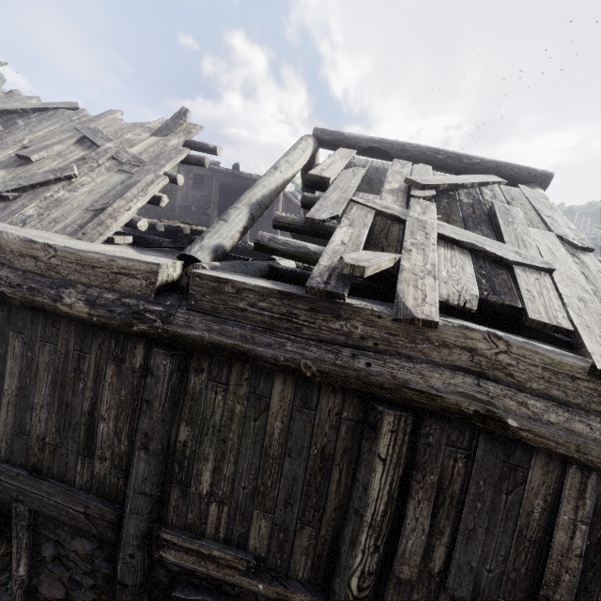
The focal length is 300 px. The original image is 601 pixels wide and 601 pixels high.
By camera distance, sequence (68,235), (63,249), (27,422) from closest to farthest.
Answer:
(63,249)
(27,422)
(68,235)

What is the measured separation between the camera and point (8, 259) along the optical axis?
11.6ft

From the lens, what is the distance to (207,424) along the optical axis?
10.5ft

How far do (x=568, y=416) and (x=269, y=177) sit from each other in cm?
496

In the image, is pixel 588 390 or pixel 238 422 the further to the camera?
pixel 238 422

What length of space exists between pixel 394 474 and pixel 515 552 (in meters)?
1.25

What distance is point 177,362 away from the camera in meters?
3.18

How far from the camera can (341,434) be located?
291 centimetres

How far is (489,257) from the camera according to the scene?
3408 millimetres

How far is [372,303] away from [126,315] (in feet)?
8.38

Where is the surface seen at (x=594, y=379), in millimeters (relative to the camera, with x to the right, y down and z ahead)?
(2344, 632, 2393)

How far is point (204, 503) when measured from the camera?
3279 millimetres

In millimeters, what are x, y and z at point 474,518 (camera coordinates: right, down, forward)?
(1567, 1964, 2703)

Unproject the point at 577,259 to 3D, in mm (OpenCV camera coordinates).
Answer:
(3382, -498, 3662)

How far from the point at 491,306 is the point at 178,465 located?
3.67 meters

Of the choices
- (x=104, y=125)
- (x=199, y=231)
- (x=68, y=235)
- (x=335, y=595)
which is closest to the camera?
(x=335, y=595)

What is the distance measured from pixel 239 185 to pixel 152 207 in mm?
9092

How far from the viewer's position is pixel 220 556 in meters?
3.27

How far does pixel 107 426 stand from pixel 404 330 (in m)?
3.44

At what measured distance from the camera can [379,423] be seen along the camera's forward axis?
270cm

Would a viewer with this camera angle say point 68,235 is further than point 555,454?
Yes

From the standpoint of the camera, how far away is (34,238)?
11.6 ft
